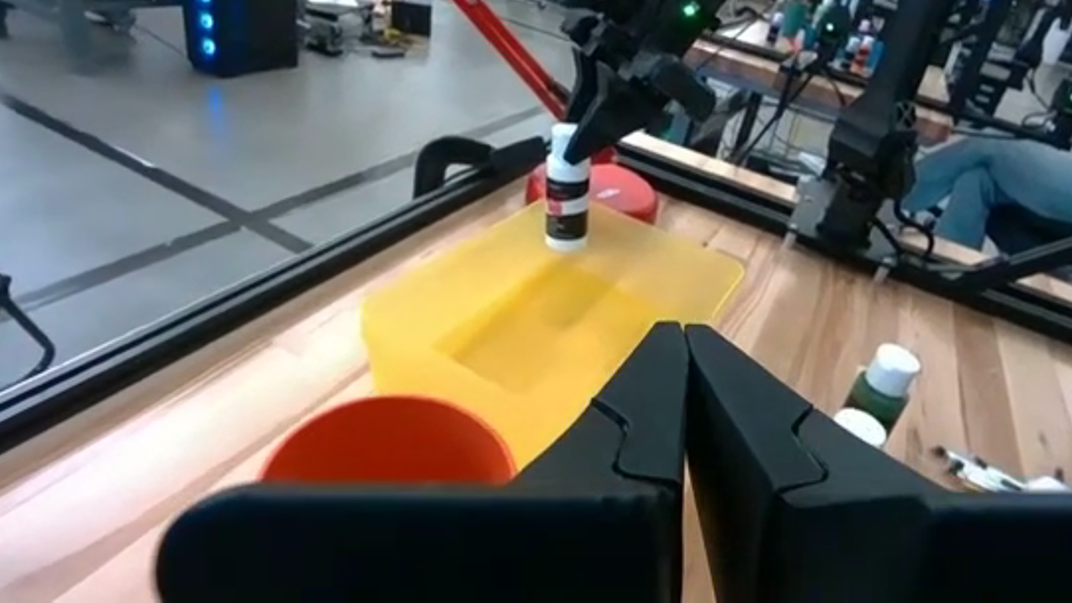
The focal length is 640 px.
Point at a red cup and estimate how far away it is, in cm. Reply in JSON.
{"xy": [390, 437], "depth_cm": 26.1}
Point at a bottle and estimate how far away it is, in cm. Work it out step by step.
Pixel: (883, 384)
Opposite edges: (865, 372), (909, 398)
Apparent size = sqrt((909 - 865)^2 + (398 - 372)^2) = 51 px
Real size ≈ 3.2 cm
Depth = focal length * real size / apparent size = 640 * 3.2 / 51 = 40.2 cm
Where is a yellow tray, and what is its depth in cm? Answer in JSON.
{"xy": [505, 329], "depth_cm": 50.3}
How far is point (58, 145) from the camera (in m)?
2.18
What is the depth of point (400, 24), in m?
4.11
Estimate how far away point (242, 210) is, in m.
2.08
